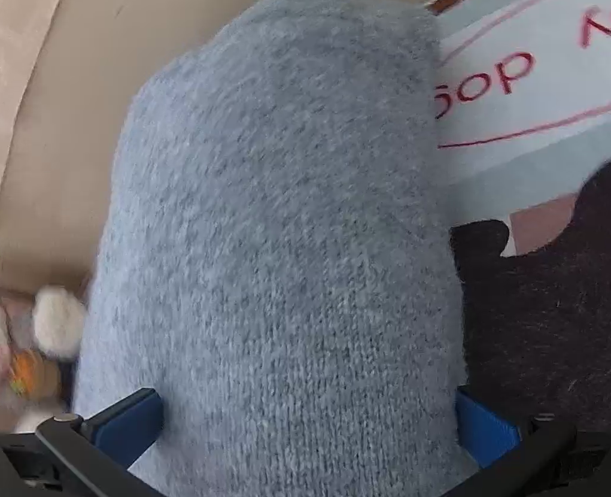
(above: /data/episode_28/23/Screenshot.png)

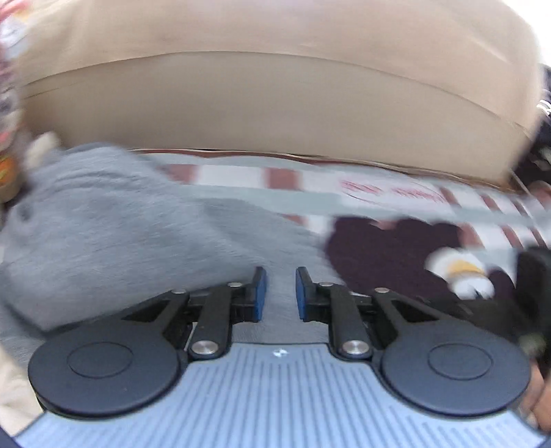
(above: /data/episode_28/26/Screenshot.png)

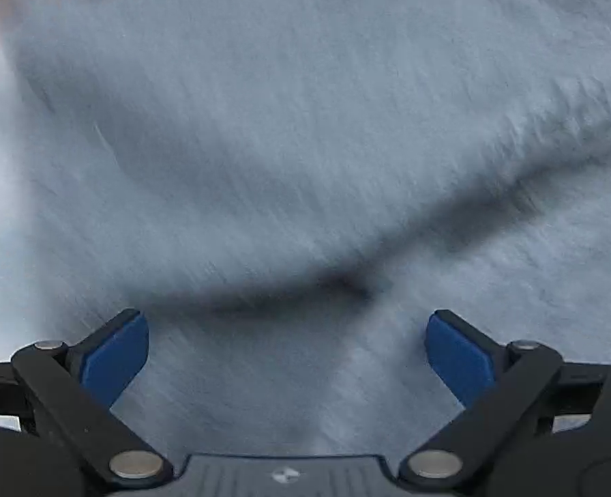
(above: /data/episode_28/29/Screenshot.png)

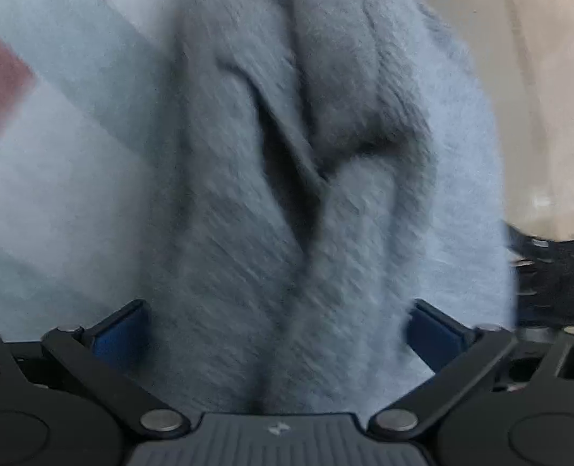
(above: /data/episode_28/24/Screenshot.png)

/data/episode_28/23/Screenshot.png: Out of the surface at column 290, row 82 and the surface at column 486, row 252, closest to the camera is the surface at column 290, row 82.
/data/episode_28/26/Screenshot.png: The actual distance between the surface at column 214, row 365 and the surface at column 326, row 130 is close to 0.492m.
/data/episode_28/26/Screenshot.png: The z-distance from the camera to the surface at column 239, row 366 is 0.060m.
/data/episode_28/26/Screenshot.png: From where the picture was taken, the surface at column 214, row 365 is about 0.060m away.
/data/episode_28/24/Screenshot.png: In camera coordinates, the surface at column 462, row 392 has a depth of 0.072m.
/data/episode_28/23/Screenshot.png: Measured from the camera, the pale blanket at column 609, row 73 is 0.202m away.
